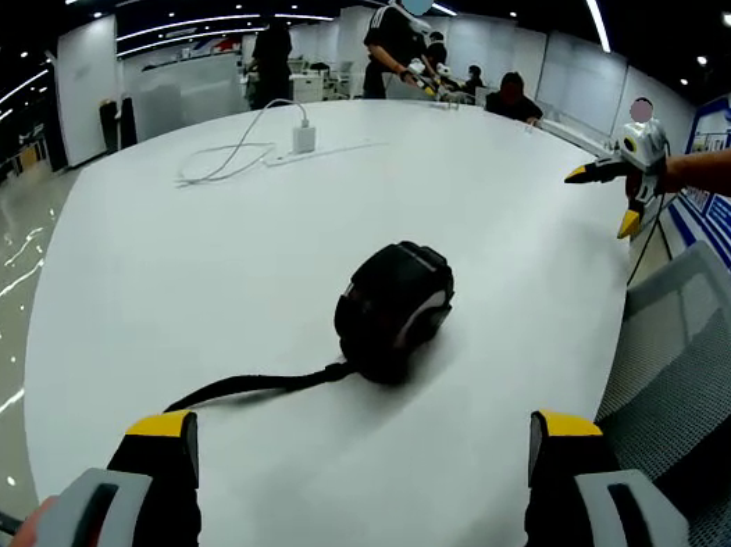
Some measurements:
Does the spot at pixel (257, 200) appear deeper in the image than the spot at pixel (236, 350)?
yes

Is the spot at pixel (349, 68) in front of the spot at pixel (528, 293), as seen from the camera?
no

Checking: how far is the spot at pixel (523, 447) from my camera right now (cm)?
16.5

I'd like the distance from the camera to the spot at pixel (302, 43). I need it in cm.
504.1

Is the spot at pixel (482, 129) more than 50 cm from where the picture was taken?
yes

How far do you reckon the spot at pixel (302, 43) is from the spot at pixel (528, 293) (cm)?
724.0

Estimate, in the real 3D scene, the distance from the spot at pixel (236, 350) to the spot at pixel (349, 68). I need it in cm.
695.6

